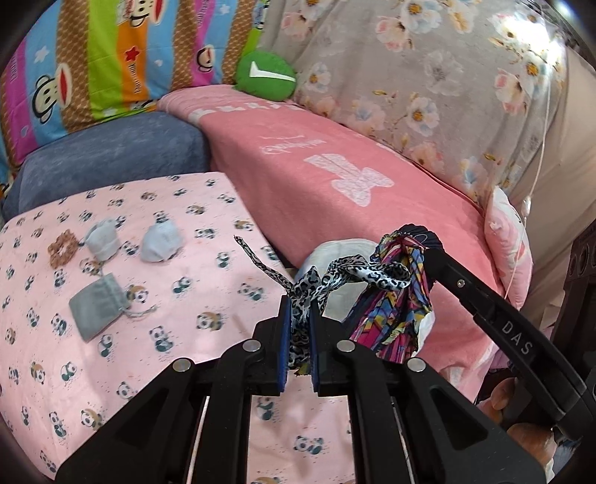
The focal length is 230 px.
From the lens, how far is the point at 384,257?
0.16 meters

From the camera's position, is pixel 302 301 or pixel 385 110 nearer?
pixel 302 301

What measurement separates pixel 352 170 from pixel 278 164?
232 mm

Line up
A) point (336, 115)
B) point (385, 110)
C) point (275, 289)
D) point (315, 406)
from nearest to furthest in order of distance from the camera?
point (315, 406) < point (275, 289) < point (385, 110) < point (336, 115)

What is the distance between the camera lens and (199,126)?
70.4 centimetres

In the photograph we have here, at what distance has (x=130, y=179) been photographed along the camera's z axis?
1.788 ft

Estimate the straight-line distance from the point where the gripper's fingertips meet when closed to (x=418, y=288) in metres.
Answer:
0.08

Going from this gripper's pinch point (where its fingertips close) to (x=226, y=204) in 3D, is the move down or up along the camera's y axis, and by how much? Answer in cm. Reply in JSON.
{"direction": "up", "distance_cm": 11.0}

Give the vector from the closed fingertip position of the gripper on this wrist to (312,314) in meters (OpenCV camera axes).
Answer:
(0.006, -0.002, -0.031)

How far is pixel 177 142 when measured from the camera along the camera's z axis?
65.0 centimetres

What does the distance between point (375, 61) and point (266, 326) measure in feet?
3.82

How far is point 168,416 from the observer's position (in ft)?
0.14

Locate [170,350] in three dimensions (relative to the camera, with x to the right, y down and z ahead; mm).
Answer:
(-159, 134, 227)

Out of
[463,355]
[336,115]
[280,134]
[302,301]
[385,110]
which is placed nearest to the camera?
[302,301]

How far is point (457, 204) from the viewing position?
77.4 cm

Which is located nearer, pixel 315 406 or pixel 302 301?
pixel 302 301

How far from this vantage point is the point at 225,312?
292mm

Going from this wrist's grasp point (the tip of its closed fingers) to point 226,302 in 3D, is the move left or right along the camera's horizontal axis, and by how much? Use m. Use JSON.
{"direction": "left", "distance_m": 0.101}

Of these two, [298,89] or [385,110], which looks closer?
[385,110]

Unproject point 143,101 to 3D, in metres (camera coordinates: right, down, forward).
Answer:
(-0.700, -0.632, 0.712)

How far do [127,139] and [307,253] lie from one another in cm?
71.4

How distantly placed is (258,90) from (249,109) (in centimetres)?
35.0

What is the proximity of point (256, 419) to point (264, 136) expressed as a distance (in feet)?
2.27

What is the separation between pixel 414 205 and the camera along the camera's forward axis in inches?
24.54

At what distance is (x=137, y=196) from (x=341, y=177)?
19.57 inches

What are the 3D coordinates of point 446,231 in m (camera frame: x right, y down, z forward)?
(0.440, -0.031, 0.580)

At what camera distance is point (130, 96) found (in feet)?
2.03
